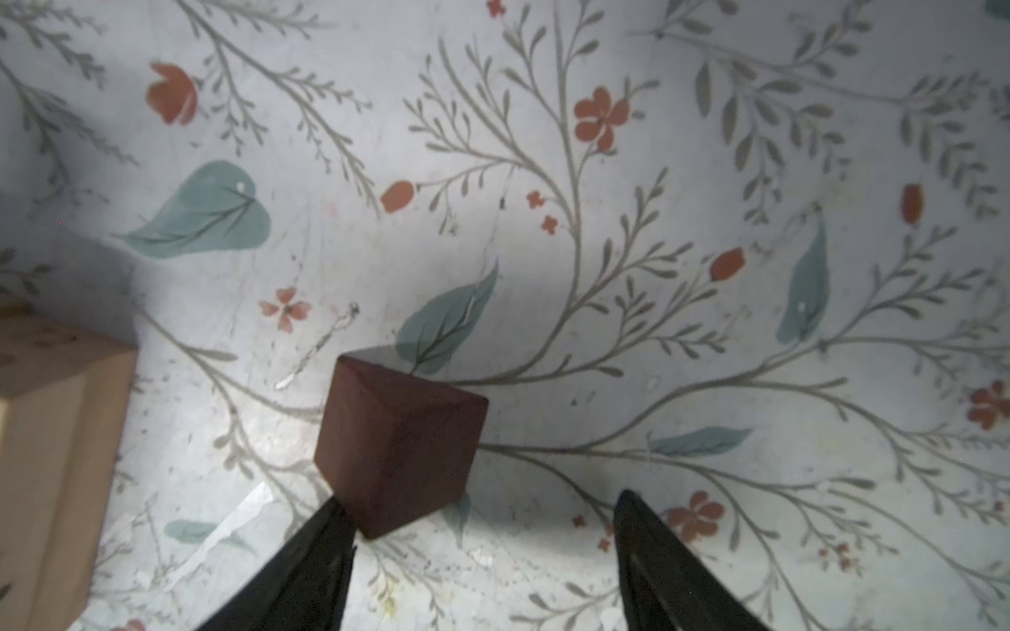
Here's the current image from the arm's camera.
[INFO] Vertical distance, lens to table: 3.5in.
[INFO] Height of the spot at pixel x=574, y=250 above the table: 0.0in.
